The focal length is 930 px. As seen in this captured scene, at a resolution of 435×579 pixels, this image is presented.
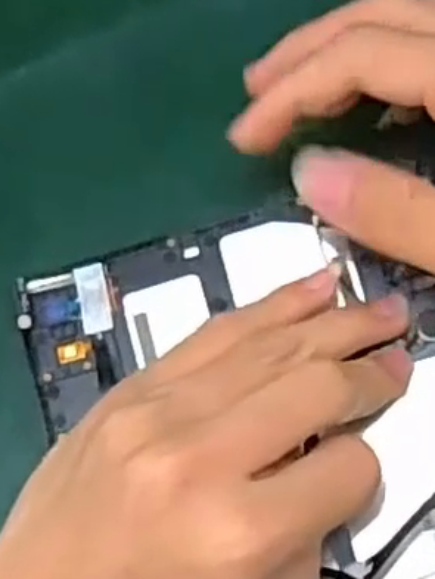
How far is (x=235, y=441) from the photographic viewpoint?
0.24 metres

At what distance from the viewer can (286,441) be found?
0.25 metres

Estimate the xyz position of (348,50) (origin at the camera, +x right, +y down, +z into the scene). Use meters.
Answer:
(0.039, -0.069, 0.288)

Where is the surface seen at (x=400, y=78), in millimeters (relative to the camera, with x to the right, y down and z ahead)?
(54, -60, 281)

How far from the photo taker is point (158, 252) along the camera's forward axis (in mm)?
330

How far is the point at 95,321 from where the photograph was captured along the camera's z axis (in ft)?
1.07

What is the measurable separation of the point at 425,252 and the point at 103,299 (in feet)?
0.38

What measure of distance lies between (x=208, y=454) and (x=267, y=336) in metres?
0.05

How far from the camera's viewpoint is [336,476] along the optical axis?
24.4 centimetres

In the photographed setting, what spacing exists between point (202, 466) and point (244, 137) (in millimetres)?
120

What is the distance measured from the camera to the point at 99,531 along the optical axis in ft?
0.81

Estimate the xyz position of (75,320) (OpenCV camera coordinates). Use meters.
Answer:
(-0.048, 0.011, 0.327)

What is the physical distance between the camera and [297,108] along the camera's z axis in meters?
0.30

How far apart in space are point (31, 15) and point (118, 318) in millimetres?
126

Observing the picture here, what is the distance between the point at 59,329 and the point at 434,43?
15.1cm

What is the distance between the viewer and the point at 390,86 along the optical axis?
0.28 metres

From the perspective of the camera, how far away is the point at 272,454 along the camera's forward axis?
0.799 feet

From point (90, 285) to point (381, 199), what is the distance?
110 mm
